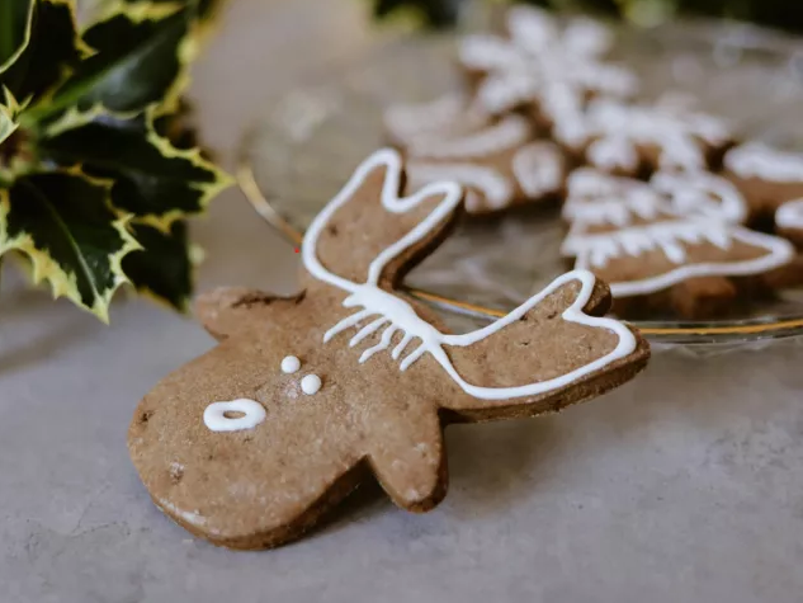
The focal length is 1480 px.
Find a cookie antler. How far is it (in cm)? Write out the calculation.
Pixel: (385, 221)
Edge pixels: (308, 272), (449, 182)
Apparent span = √((449 − 308)² + (272 − 182)²) = 167 px
Actual span ≈ 2.8 cm
Depth = focal length × actual span / apparent span = 1480 × 2.8 / 167 = 24.8 cm
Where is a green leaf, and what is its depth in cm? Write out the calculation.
Pixel: (135, 164)
Edge pixels: (51, 128), (211, 197)
Apparent span = √((211 − 51)² + (197 − 128)²) = 174 px
Actual span ≈ 3.1 cm
Depth = focal length × actual span / apparent span = 1480 × 3.1 / 174 = 26.4 cm
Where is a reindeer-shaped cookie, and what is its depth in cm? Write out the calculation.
Pixel: (357, 375)
Edge pixels: (136, 466), (593, 276)
Apparent span = √((593 − 136)² + (466 − 276)²) = 495 px
Actual span ≈ 7.6 cm
Depth = focal length × actual span / apparent span = 1480 × 7.6 / 495 = 22.7 cm
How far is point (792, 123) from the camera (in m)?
0.33
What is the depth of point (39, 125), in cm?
25.9
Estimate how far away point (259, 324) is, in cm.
24.2
